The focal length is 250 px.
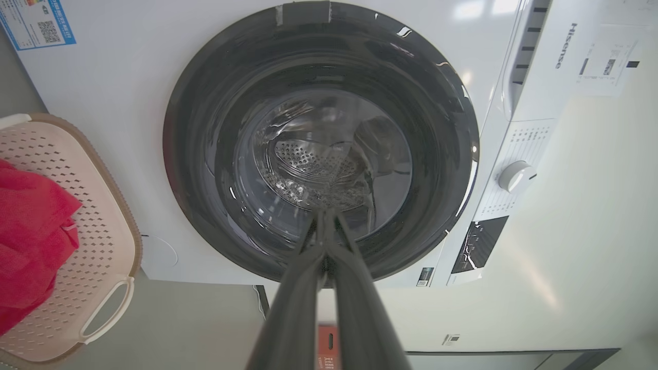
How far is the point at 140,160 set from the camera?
1.297 feet

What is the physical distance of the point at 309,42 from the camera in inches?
11.25

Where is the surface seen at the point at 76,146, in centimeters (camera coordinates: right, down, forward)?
(-32.3, -4.0, 31.2)

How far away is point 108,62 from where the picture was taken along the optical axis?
32.0cm

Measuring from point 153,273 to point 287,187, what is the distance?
1.254ft

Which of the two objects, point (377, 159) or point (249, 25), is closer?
point (249, 25)

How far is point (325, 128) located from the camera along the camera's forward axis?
0.39m

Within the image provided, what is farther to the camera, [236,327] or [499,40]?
[236,327]

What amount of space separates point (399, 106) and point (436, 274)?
388 mm

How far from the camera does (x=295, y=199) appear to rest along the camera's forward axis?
46.2 centimetres

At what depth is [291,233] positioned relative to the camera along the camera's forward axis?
469mm

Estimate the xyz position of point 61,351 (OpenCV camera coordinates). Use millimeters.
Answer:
(-312, 205, 273)

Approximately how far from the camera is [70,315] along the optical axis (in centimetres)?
30.9

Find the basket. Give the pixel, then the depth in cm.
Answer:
(98, 241), 37.6 cm

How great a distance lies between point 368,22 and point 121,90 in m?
0.34

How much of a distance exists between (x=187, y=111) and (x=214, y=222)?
0.18 meters

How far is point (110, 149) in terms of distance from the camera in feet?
1.27

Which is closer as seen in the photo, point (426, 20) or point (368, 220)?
point (426, 20)
